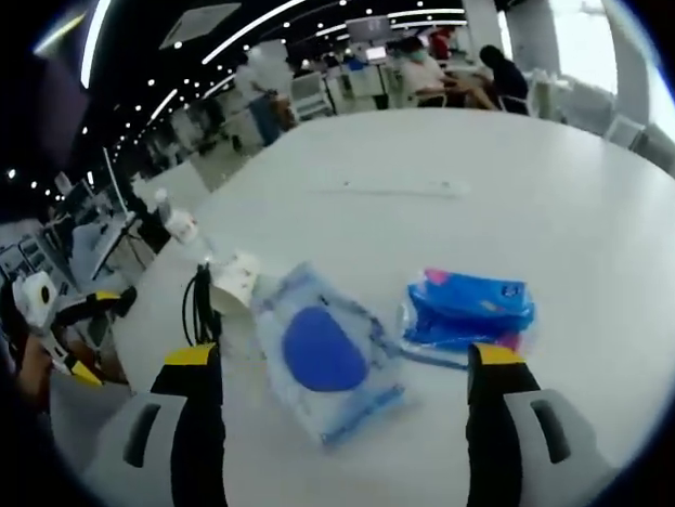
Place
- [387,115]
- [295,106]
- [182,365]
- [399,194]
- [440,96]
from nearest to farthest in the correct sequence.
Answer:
1. [182,365]
2. [399,194]
3. [387,115]
4. [440,96]
5. [295,106]

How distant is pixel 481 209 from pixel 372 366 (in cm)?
27.7

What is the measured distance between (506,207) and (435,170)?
166mm

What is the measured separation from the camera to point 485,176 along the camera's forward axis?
35.1cm

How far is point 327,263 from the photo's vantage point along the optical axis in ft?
1.054

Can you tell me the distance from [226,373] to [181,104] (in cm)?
583.3

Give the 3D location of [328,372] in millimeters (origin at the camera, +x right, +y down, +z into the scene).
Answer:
(-9, 117, 205)

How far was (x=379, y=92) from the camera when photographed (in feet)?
9.757

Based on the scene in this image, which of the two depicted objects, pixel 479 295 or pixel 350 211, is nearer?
pixel 479 295

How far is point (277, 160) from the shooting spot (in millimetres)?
691

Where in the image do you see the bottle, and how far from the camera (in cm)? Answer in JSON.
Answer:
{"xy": [181, 225], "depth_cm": 35.3}

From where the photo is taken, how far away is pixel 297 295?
281mm

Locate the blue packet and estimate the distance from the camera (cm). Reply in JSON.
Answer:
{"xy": [468, 306], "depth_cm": 18.8}

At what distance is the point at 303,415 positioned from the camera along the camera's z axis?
0.176 meters

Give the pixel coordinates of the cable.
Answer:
[197, 301]

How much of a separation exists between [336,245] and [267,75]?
11.542 ft

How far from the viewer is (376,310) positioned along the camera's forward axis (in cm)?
24.9

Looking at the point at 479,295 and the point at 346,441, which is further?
the point at 479,295

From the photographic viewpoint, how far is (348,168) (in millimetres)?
504

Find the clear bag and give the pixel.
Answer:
(316, 350)

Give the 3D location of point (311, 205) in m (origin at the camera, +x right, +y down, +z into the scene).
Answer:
(-0.050, -0.093, 0.437)
